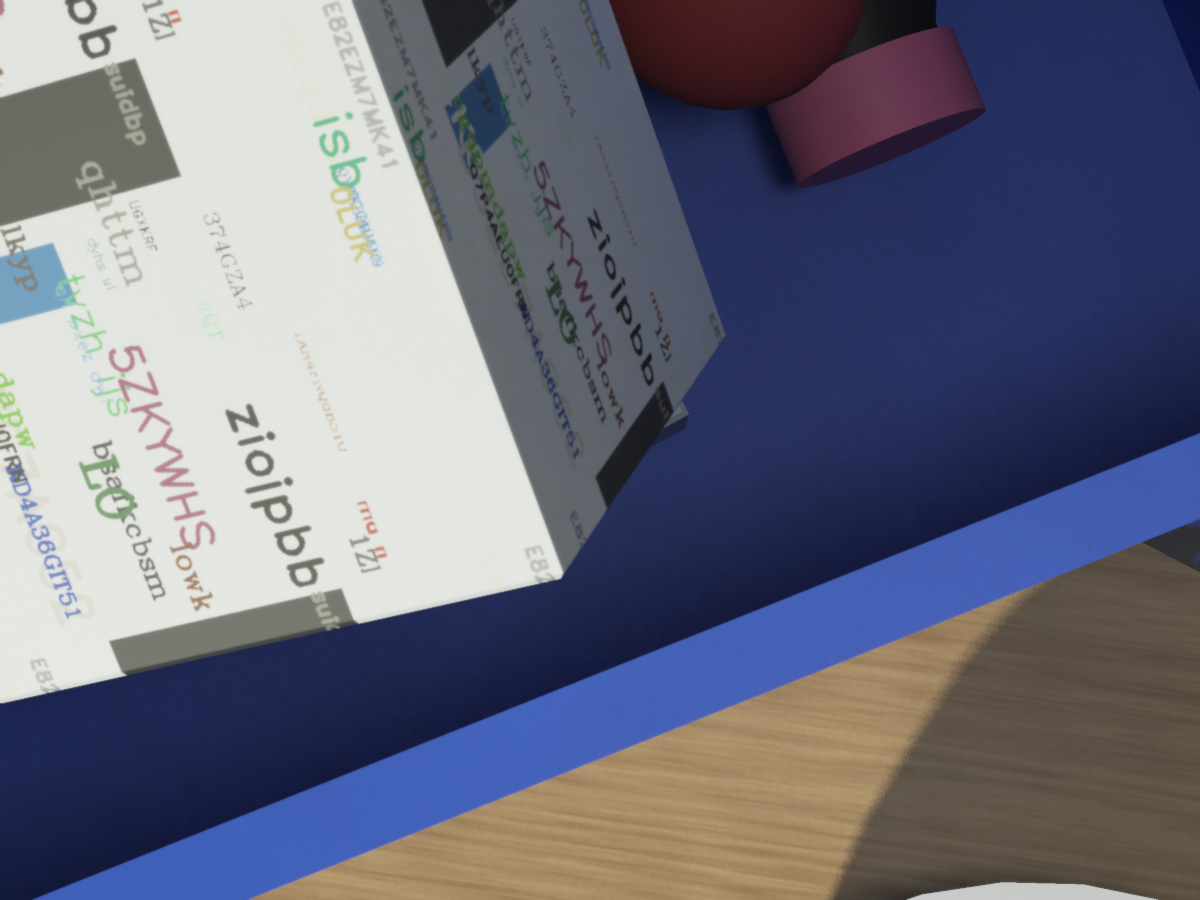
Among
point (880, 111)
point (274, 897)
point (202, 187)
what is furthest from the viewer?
point (274, 897)

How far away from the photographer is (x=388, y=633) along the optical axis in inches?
23.05

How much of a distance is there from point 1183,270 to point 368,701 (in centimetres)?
14.2

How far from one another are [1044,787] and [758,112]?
11.3cm

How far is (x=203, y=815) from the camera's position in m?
0.584

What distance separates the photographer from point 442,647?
1.921 feet

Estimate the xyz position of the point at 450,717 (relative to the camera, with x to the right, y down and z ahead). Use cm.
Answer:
(-2.3, 4.1, 58.5)

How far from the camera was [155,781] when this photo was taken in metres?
0.584

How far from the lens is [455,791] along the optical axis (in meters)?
0.418

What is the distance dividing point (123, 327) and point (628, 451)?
0.059 m

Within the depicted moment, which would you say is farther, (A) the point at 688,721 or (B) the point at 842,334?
(B) the point at 842,334

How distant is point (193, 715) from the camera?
0.585m

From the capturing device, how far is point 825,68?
52.6cm

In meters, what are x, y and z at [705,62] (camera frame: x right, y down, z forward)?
(0.014, -0.052, 0.515)

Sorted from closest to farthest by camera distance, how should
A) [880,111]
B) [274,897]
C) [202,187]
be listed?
[202,187]
[880,111]
[274,897]

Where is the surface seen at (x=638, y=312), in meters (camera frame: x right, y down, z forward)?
(0.004, -0.016, 0.436)

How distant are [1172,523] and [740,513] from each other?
0.172m

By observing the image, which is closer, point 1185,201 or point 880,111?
point 880,111

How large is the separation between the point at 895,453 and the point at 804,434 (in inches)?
0.56

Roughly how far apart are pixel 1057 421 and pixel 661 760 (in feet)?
0.264

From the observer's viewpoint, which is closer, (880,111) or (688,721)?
(688,721)

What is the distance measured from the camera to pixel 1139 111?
591 millimetres

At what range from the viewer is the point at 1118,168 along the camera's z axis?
1.936 ft
